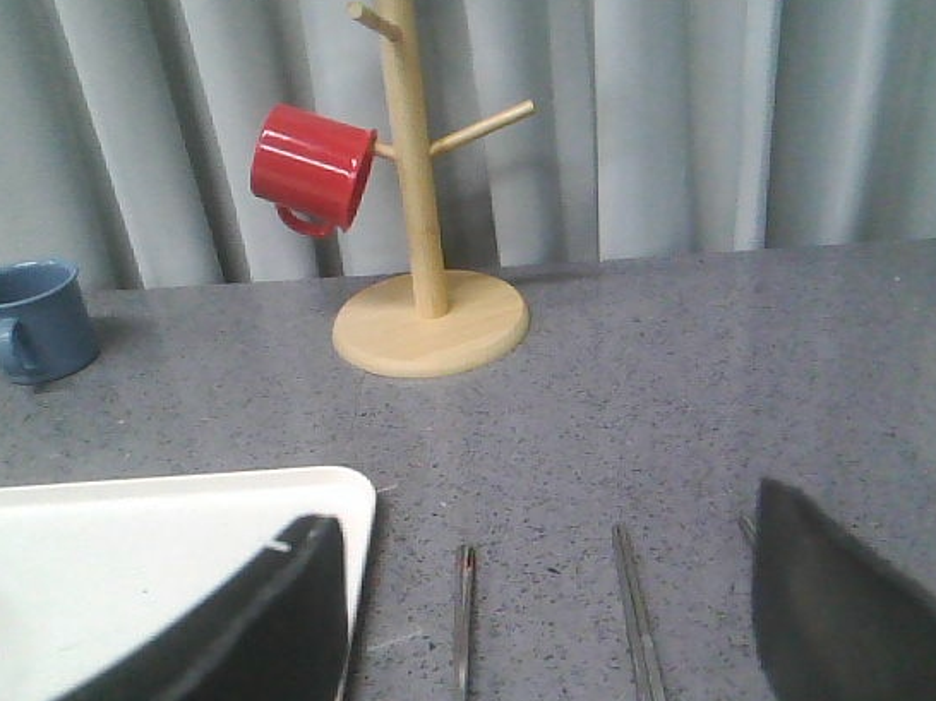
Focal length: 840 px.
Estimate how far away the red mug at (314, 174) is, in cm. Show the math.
True span ≈ 7.1 cm
Edges: (254, 156), (363, 189)
Span in pixels = √((363 - 254)² + (189 - 156)²) = 114 px
Depth = focal length · true span / span in pixels = 840 · 7.1 / 114 = 52.3 cm
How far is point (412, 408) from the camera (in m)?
0.56
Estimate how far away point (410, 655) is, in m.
0.39
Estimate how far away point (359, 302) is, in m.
0.67
